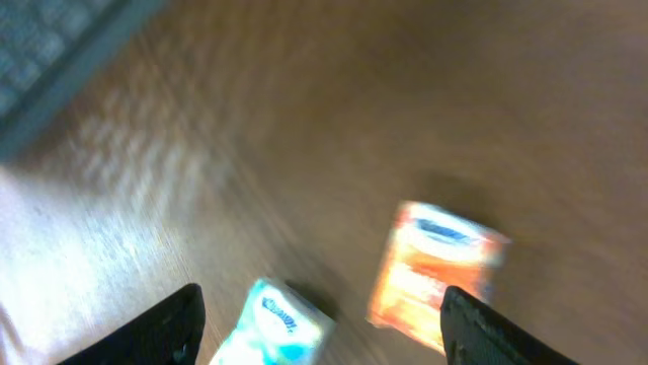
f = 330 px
Prompt: Does the small teal sachet at (x=271, y=326) sit beyond the 29 centimetres mark from the camera?
Response: Nope.

Prompt: Could you check which is nearer to the camera, the small orange sachet at (x=435, y=276) or the spot at pixel (x=521, y=91)?
Response: The small orange sachet at (x=435, y=276).

Prompt: Work out whether the spot at pixel (x=534, y=246) or the spot at pixel (x=365, y=91) is the more distant one.
Response: The spot at pixel (x=365, y=91).

Prompt: Find which of the spot at pixel (x=206, y=151) and the spot at pixel (x=502, y=302) lies farther from the camera.
Response: The spot at pixel (x=206, y=151).

Prompt: What's the range from the camera to the spot at pixel (x=259, y=52)? Use centimetres.
Response: 29.4 centimetres.

Prompt: If I'm looking through this camera, how far away is the spot at pixel (x=305, y=114)? Use centimetres.
Response: 26.3 centimetres.

Prompt: Estimate how far the small teal sachet at (x=271, y=326) lies from the spot at pixel (x=305, y=114) in the physical scene. Use centimetres.
Response: 15.7 centimetres.

